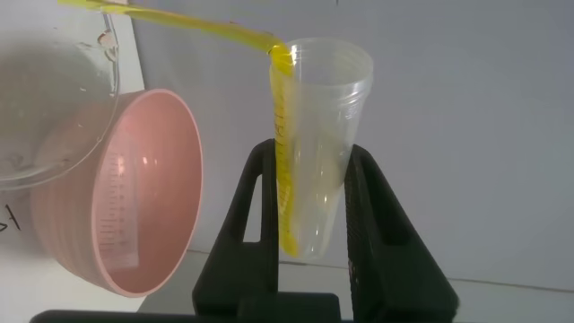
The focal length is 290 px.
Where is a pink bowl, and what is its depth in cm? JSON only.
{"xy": [126, 194], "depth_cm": 24.6}
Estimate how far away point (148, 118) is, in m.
0.240
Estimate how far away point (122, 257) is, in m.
0.221
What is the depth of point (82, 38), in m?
0.219
